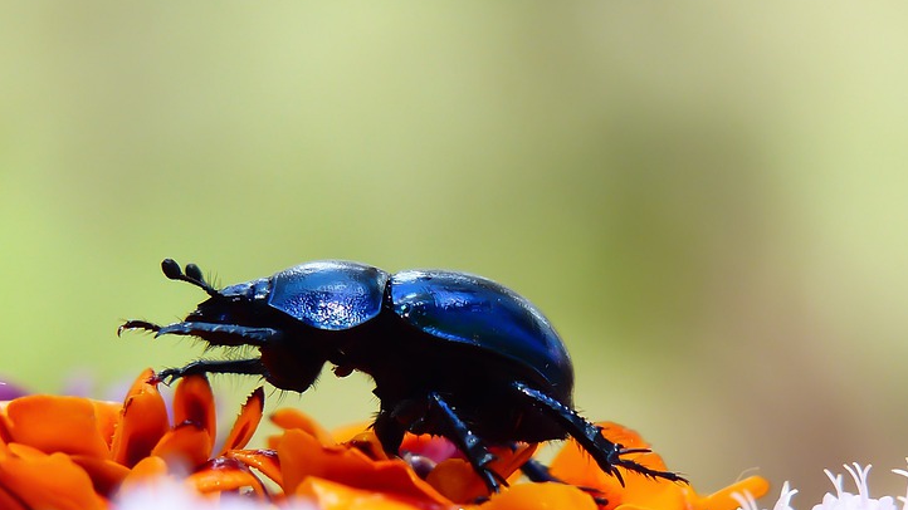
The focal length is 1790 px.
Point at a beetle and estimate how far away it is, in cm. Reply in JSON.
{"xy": [404, 356], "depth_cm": 8.8}
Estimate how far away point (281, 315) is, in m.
0.087
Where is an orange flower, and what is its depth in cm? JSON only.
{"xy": [98, 449], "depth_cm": 7.6}
